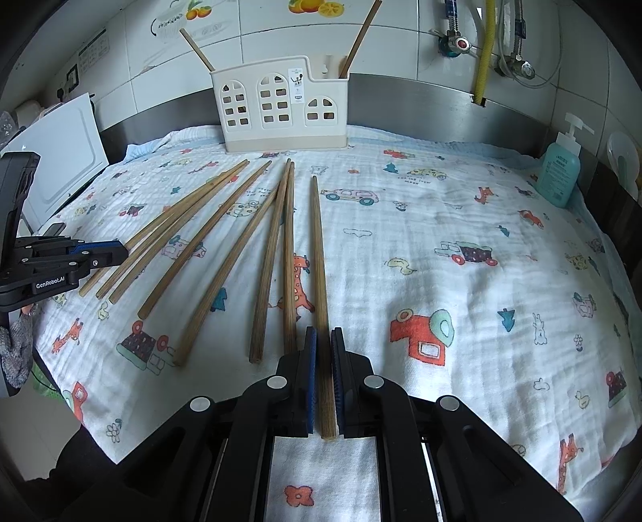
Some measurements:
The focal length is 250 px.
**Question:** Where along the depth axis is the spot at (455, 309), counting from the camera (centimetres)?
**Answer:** 13.3 cm.

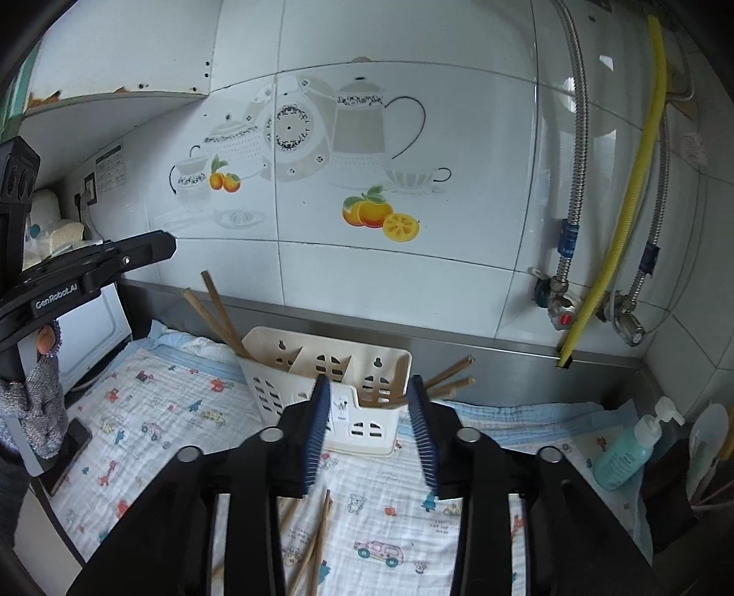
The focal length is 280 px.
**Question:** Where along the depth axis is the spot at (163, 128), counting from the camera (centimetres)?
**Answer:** 32.1 cm.

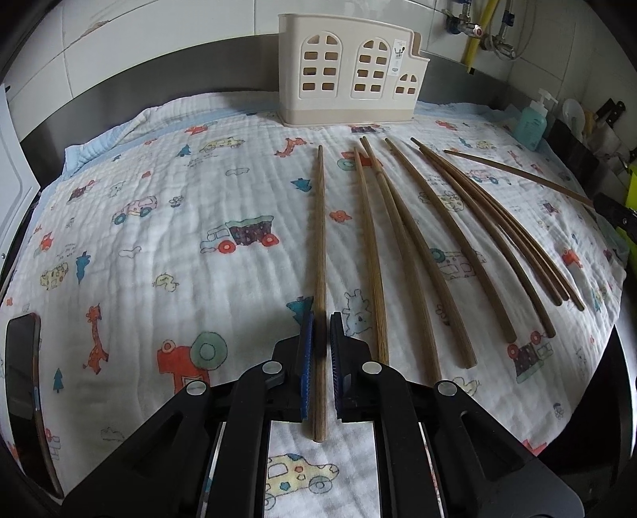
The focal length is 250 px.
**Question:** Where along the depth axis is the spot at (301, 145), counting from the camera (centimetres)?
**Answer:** 23.3 cm.

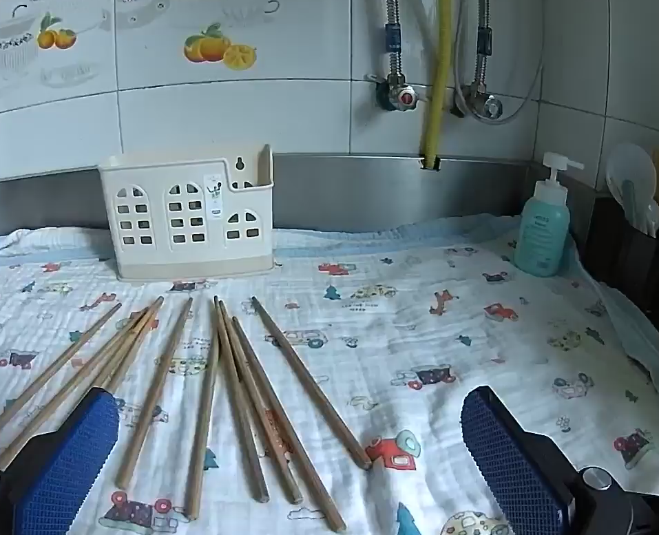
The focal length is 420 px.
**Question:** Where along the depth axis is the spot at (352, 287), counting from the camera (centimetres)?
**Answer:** 47.2 cm.

